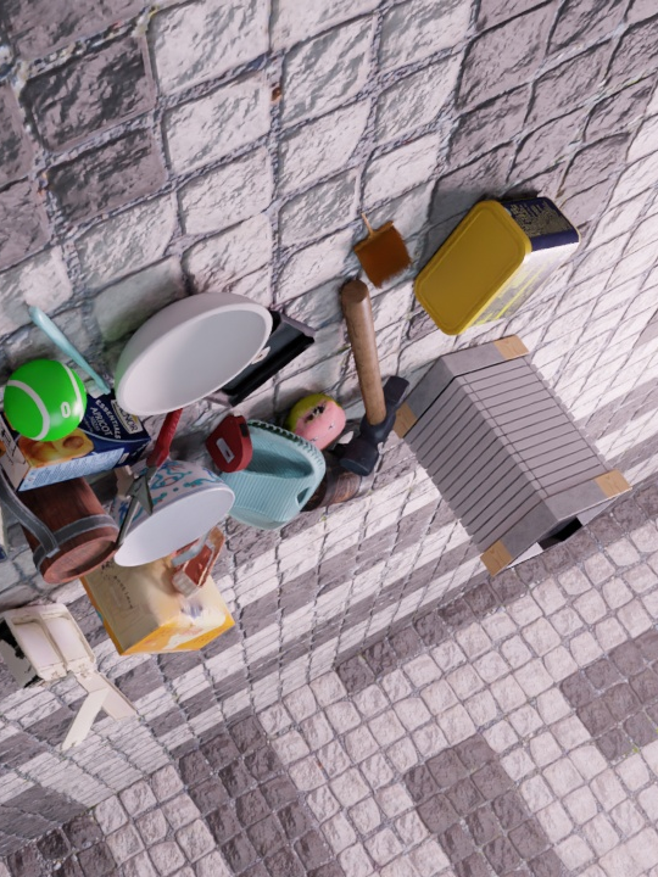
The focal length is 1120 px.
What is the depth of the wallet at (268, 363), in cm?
107.0
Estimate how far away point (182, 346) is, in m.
0.933
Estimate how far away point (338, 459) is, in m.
1.369
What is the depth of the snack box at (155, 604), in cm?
132.5
